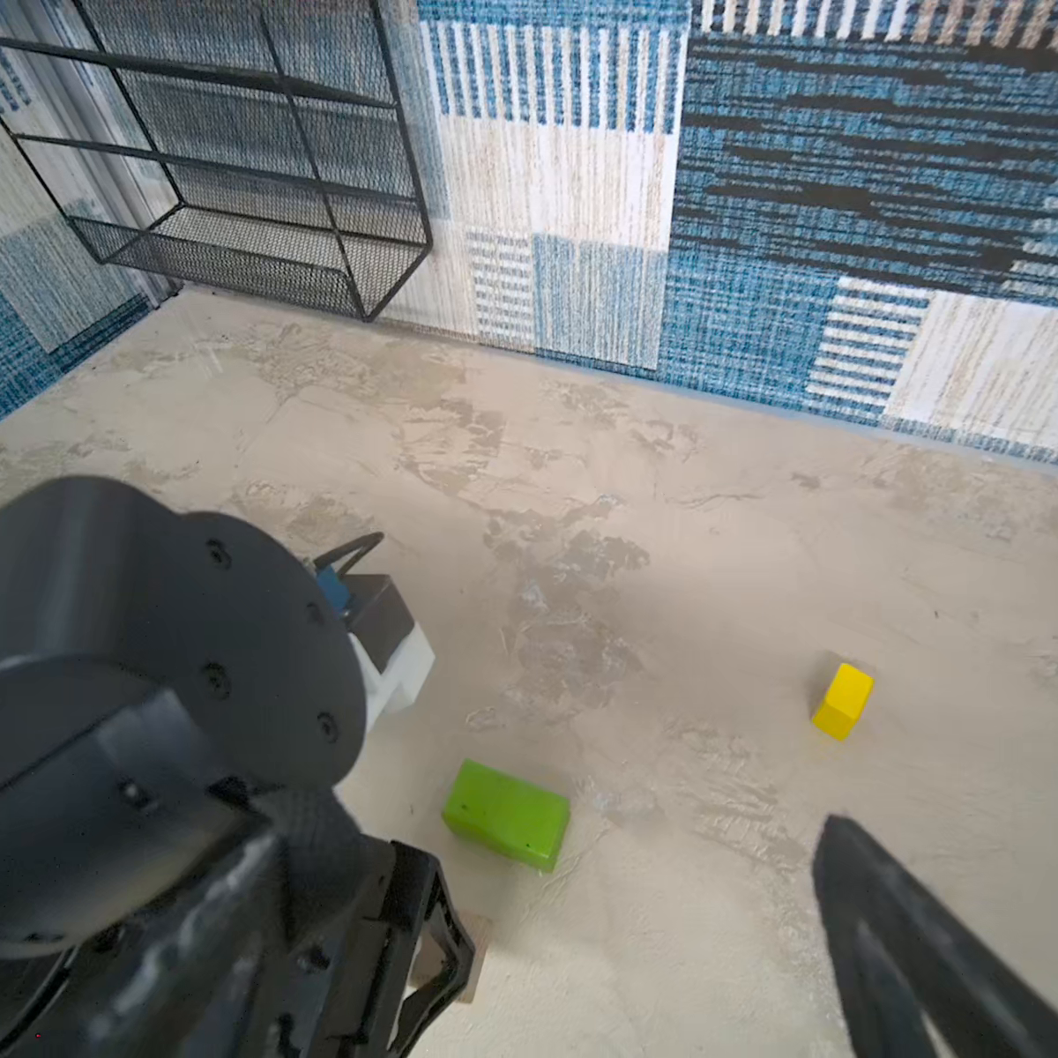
* **real length of the lime-green brick:** 2.4 in.
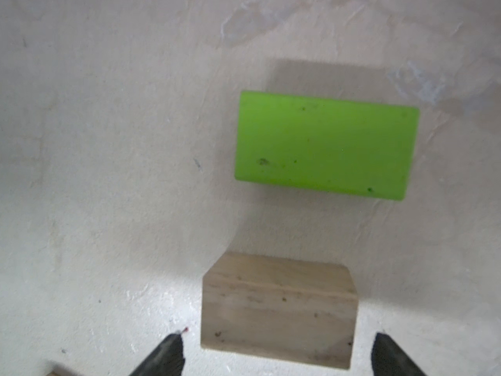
* **real length of the tan wooden oblong block at (278, 306):** 2.4 in.
